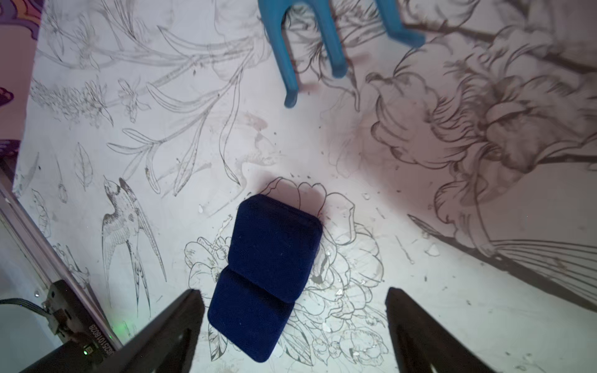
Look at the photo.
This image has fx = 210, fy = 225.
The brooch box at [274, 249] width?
roughly 0.057 m
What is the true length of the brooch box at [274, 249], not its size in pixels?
roughly 0.107 m
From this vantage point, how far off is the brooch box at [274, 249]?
roughly 0.134 m
